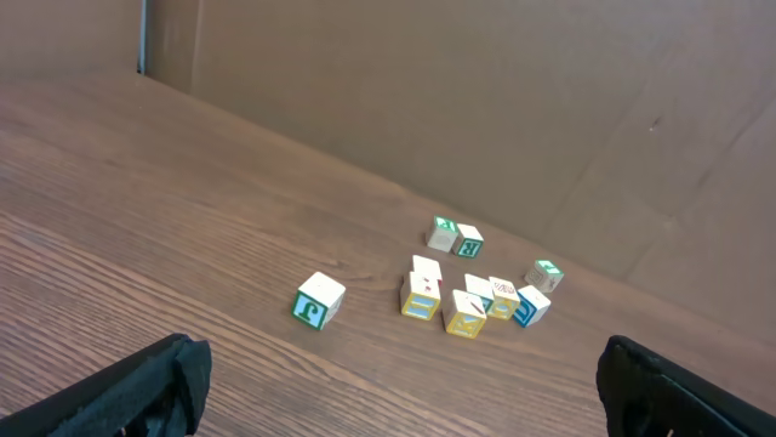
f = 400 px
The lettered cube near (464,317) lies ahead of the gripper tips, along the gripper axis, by 0.218 m.
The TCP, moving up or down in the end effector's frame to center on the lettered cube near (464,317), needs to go 0.169 m down.
